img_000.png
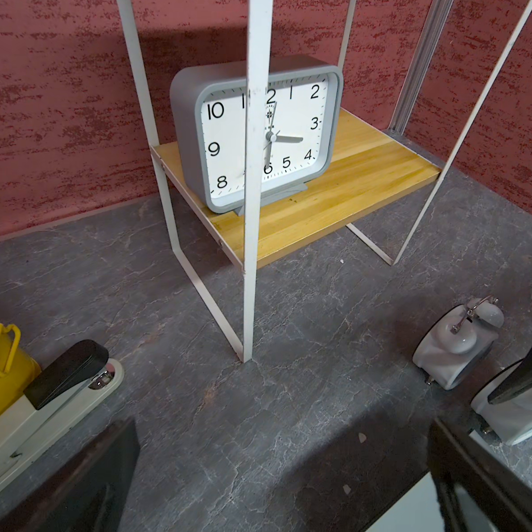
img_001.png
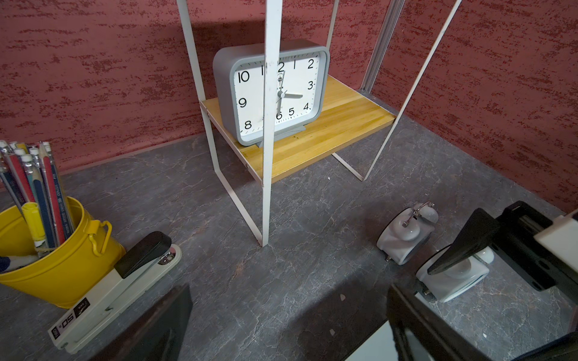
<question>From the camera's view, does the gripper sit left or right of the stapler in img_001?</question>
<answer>Right</answer>
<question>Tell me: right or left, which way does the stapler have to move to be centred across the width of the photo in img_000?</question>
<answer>Right</answer>
